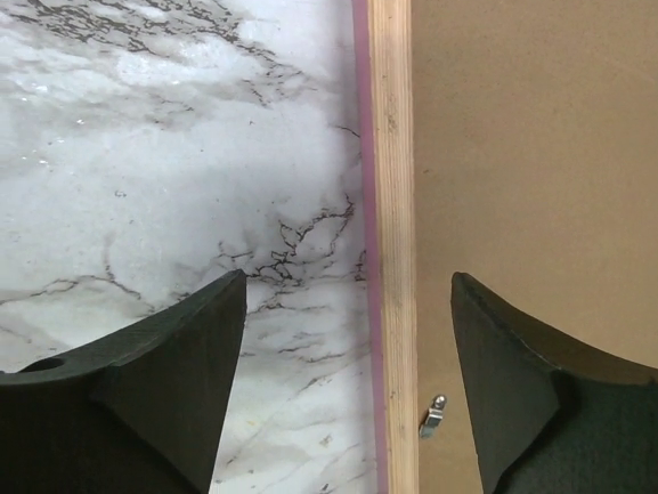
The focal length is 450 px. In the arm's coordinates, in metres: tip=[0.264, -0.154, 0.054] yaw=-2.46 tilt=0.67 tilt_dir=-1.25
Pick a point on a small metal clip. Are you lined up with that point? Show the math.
Small metal clip: at (435, 414)
Where the gripper would land if lowered vertically: (326, 247)
Gap right in the picture ≈ 0.049 m
Gap up in the picture ≈ -0.086 m
Picture right, in the arm's axes = (cos(yaw), sin(yaw)) = (cos(-2.46), sin(-2.46)) = (-0.777, -0.630)
Picture up, in the arm's axes = (-sin(yaw), cos(yaw)) = (0.630, -0.777)
Move = gap right × picture right + gap up × picture up = 0.049 × (-0.777, -0.630) + (-0.086) × (0.630, -0.777) = (-0.092, 0.036) m
Goal = tip + move = (0.264, -0.154) + (-0.092, 0.036) = (0.172, -0.118) m
Distance to move = √((-0.092)² + 0.036²) = 0.099 m
Lined up (within 0.02 m)? 0.099 ≥ 0.02, so no
